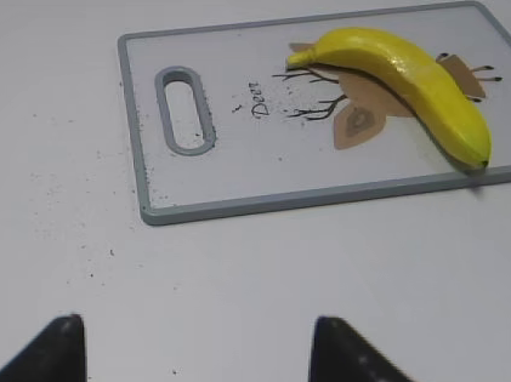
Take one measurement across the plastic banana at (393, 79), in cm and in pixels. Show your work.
Real span ≈ 16.2 cm
Edges: (319, 38), (489, 133)
Span in pixels = √((489 − 319)² + (133 − 38)²) = 195 px
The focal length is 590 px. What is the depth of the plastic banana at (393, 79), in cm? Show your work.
Distance from the camera = focal length × real span ÷ span in pixels = 590 × 16.2 ÷ 195 = 49.0 cm
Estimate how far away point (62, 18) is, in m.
0.589
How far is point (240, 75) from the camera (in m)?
0.526
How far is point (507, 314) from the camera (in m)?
0.382
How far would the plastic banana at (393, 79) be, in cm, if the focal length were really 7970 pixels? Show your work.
Distance from the camera = focal length × real span ÷ span in pixels = 7970 × 16.2 ÷ 195 = 662.1 cm
